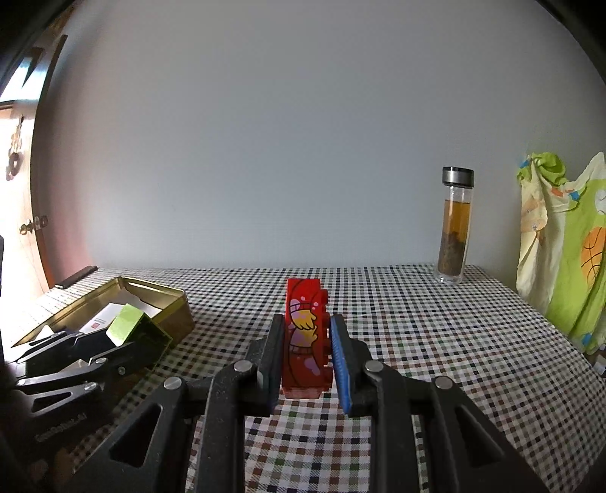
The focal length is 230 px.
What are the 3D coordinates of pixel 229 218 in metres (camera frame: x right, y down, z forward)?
(-0.164, -0.091, 0.478)

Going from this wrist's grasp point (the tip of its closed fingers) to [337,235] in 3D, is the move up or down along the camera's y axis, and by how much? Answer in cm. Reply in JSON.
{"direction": "up", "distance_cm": 8.8}

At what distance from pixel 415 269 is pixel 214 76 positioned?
62.0cm

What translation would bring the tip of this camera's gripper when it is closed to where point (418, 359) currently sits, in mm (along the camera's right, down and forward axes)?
(123, 73, 90)

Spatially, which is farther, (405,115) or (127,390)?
(405,115)

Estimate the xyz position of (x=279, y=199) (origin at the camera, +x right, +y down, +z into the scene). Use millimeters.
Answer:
(-53, -123, 457)

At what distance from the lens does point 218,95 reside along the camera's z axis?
38.7 centimetres

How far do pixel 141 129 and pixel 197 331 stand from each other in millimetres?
531

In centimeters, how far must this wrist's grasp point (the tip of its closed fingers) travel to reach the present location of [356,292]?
26.2

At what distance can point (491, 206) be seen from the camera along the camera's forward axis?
41.1 cm

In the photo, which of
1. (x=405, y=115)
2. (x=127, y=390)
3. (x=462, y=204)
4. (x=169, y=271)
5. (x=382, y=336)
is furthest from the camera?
(x=169, y=271)

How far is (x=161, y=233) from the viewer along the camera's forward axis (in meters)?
0.503

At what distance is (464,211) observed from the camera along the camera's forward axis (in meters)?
0.343

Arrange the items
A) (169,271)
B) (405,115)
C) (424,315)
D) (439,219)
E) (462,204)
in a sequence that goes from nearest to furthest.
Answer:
(424,315) < (462,204) < (405,115) < (439,219) < (169,271)

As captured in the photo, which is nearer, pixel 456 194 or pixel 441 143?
pixel 456 194

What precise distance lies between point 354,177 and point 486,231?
0.352m

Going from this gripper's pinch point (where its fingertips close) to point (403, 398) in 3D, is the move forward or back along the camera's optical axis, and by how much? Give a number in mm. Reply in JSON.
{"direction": "back", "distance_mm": 70}

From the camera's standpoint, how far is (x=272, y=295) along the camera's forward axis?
0.378 m

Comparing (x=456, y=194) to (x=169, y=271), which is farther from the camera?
(x=169, y=271)

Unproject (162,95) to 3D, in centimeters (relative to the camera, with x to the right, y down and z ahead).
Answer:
(-35.7, -41.0, 38.3)

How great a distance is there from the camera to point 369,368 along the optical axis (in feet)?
0.251

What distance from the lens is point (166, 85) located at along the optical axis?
374mm

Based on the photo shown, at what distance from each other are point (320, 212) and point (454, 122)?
14.61 inches

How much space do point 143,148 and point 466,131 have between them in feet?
2.538

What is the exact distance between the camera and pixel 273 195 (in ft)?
1.492

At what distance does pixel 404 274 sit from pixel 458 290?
0.389 ft

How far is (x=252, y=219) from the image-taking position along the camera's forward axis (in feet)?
1.558
